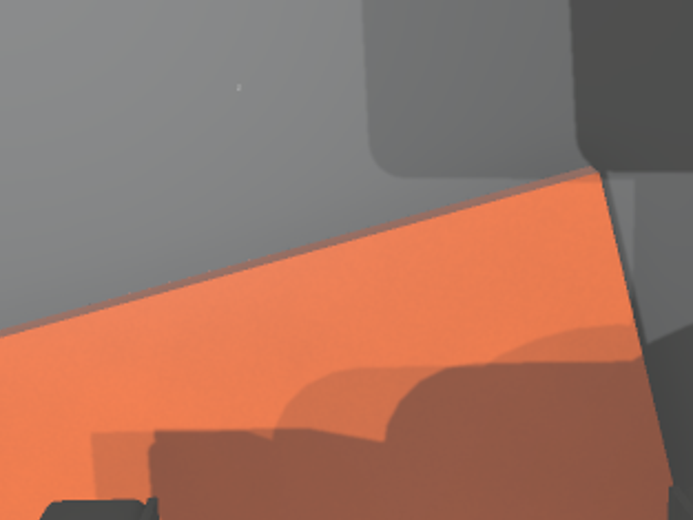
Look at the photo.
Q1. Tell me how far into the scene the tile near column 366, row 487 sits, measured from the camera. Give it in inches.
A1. 6.2 inches

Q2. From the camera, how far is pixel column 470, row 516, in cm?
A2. 15.7 centimeters

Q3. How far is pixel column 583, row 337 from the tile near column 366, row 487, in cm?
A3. 4.2 centimeters

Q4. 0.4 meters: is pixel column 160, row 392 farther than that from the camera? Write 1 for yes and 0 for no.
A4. 0

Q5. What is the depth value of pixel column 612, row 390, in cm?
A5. 15.1 centimeters

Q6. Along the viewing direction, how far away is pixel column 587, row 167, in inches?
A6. 5.8 inches

